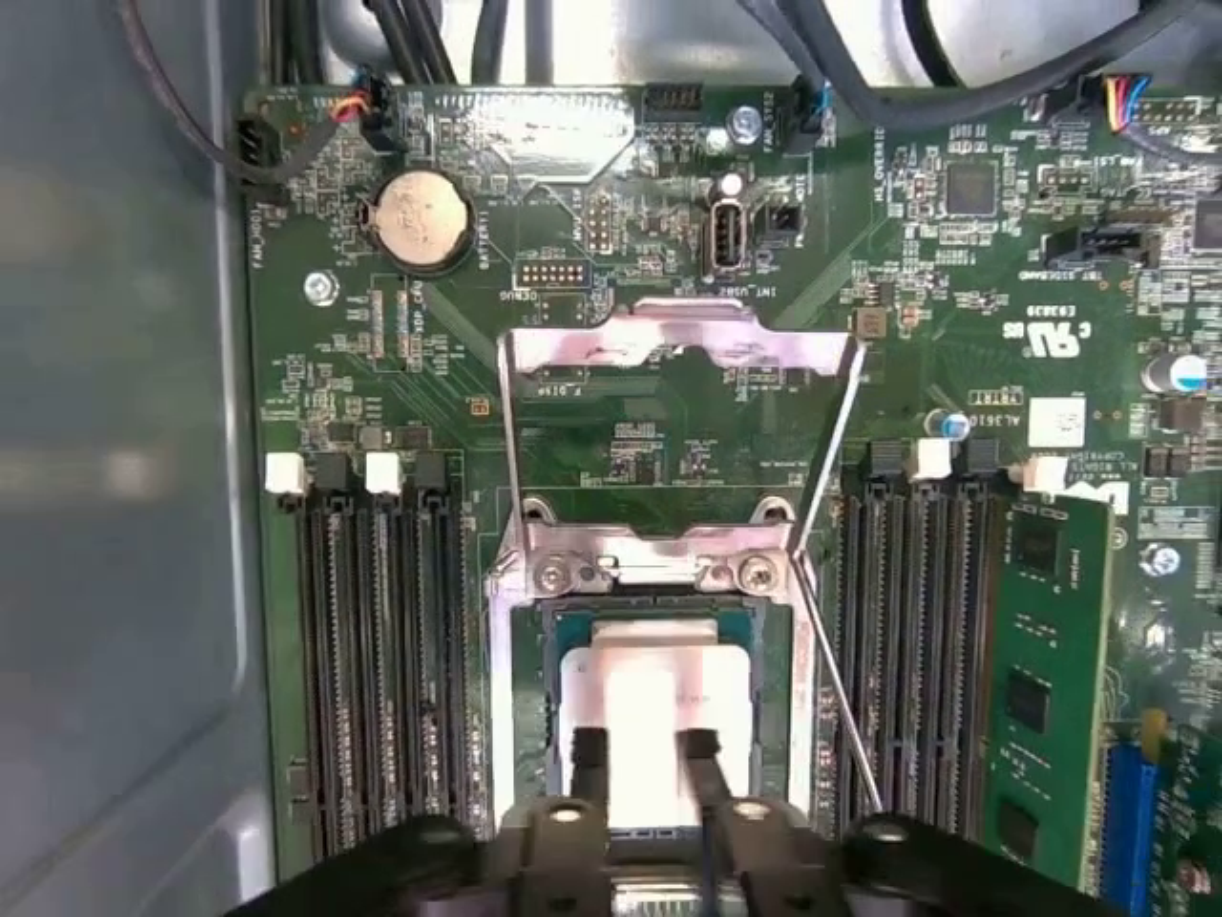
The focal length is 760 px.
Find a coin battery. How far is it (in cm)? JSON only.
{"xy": [424, 214], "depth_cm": 16.2}
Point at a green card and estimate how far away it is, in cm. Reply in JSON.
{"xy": [1041, 669], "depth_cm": 15.8}
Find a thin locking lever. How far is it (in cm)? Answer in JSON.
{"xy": [841, 690], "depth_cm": 17.8}
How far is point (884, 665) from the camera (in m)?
0.177
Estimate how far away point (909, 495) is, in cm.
17.1
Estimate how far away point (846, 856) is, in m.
0.106
